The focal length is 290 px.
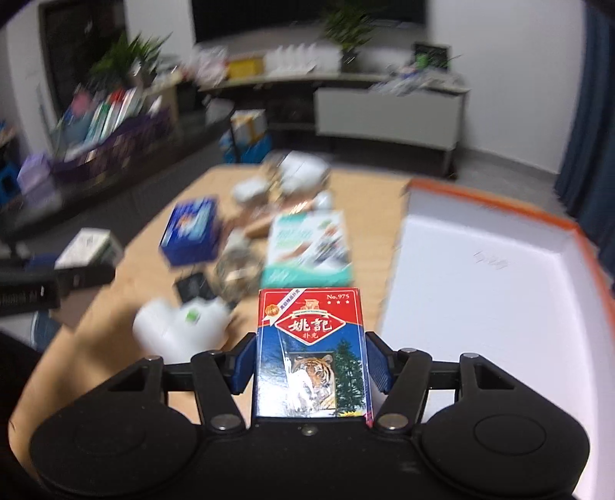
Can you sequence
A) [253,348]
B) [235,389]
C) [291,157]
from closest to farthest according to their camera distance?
[235,389] < [253,348] < [291,157]

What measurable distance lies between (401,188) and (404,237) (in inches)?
4.68

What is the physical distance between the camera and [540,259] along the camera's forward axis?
260 millimetres

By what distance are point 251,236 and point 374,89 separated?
1055mm

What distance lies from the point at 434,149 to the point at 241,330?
160.8cm

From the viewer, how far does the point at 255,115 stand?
1.20 metres

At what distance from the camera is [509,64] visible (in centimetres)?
90.2

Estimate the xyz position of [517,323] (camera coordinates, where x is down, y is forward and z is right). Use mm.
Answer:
(47, 205, 186)

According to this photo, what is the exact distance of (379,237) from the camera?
0.999 ft

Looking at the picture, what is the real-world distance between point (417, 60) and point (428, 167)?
0.58 m

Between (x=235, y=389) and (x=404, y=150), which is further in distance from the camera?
(x=404, y=150)

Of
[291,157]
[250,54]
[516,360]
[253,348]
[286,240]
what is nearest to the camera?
[253,348]

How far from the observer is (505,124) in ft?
3.82

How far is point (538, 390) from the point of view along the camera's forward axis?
158 millimetres

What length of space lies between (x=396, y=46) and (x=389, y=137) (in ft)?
2.05

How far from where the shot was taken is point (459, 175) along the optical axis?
4.047 ft

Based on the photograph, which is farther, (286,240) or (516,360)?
(286,240)

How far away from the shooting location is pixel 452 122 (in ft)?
3.06

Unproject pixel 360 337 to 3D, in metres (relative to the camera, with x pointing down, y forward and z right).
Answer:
(0.032, 0.133, 0.024)

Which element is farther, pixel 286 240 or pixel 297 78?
pixel 297 78

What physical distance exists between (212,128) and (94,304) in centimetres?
42.0

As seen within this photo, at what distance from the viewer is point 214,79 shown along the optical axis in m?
1.24

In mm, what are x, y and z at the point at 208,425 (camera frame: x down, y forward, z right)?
(35, 55, -23)
